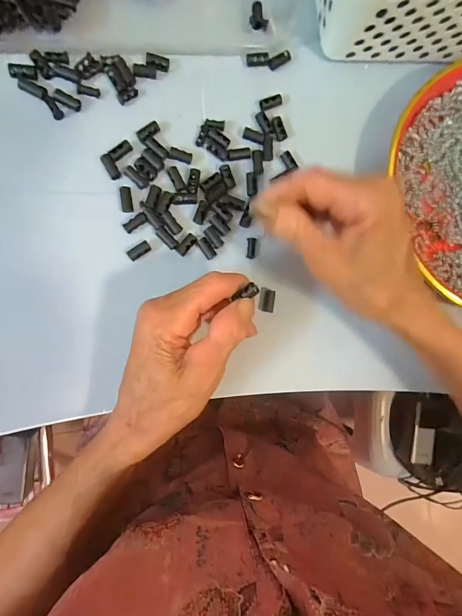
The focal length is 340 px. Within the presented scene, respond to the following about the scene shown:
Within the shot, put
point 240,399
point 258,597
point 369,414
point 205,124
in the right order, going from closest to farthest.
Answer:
point 258,597 → point 205,124 → point 240,399 → point 369,414

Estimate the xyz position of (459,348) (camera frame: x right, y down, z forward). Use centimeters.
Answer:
(14.7, 2.6, 21.7)

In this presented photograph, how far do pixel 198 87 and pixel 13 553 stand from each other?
14.88 inches

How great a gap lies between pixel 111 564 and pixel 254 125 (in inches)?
12.95

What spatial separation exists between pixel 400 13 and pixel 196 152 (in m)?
0.174

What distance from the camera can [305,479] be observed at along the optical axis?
1.048 feet

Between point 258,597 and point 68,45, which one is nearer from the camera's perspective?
point 258,597

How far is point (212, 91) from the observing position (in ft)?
0.916

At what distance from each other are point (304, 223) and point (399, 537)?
9.14 inches

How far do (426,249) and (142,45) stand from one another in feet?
0.950

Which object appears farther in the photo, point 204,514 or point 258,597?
point 204,514

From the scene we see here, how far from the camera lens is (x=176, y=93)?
27.3 centimetres

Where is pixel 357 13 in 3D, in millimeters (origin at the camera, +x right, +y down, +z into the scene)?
(93, -216, 248)

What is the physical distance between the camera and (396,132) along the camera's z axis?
0.898ft

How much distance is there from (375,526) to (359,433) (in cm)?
55.6

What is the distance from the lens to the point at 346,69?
0.985 feet

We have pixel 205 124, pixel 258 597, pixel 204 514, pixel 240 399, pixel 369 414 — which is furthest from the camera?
pixel 369 414

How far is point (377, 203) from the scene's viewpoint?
0.184 metres

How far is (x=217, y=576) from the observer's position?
0.185m

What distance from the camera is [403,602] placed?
0.193m

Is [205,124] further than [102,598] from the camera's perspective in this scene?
Yes

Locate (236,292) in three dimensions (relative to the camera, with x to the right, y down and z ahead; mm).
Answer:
(4, -10, 221)

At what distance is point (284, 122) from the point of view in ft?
0.925
